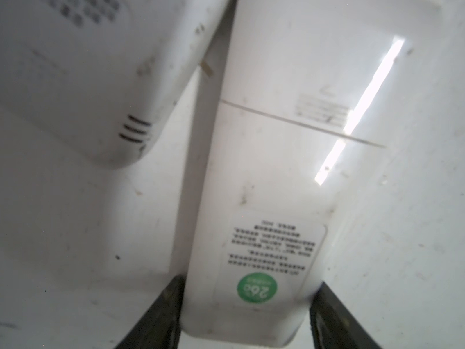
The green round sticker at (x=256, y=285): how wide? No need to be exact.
16 millimeters
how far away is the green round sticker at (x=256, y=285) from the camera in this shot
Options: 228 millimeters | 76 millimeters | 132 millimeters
76 millimeters
